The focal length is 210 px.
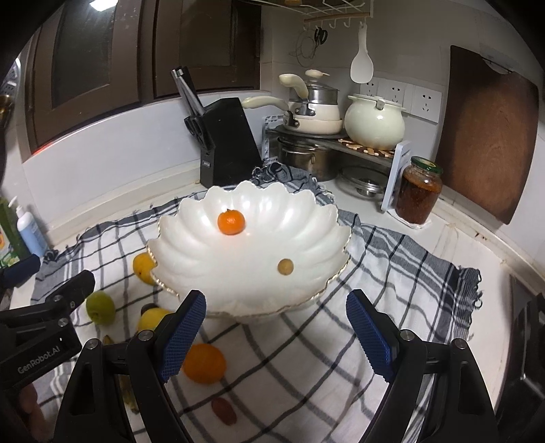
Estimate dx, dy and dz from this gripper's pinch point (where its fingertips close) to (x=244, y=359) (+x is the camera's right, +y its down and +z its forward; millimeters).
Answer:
(-36, 103, 75)

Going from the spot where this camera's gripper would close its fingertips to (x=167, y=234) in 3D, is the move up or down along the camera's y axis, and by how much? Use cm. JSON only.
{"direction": "up", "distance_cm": 3.7}

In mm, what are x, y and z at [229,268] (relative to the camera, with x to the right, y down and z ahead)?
(-69, 50, 308)

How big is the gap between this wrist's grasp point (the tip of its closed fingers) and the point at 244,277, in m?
0.173

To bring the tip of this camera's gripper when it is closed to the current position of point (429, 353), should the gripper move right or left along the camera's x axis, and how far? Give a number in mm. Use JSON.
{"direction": "right", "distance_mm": 60}

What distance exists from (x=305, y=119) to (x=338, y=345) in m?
0.509

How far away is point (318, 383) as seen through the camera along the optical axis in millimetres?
180

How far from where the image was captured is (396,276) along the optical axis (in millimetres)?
296

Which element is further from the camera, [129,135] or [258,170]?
[258,170]

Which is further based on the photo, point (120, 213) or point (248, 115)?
point (248, 115)

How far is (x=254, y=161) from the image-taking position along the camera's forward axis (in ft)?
1.792

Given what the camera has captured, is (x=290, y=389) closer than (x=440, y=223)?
Yes

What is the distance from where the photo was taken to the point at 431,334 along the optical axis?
8.23 inches

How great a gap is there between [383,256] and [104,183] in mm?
651

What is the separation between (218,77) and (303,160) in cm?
38.4

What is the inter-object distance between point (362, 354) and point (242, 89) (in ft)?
2.485

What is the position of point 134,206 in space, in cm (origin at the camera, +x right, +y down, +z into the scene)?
(-37.6, -7.5, 46.4)

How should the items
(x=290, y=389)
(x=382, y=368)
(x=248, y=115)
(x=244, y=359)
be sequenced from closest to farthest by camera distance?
(x=382, y=368), (x=290, y=389), (x=244, y=359), (x=248, y=115)

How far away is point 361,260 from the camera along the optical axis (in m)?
0.325

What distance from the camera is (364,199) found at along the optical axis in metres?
0.510

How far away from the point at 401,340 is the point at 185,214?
1.153 feet

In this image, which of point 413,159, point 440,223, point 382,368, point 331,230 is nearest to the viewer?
point 382,368

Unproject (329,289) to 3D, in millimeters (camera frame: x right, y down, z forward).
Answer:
(77, 78, 287)

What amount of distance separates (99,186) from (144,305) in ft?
1.279

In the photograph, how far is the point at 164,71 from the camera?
0.389m

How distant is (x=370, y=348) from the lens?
0.074 metres

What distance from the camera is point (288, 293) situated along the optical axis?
0.267 metres
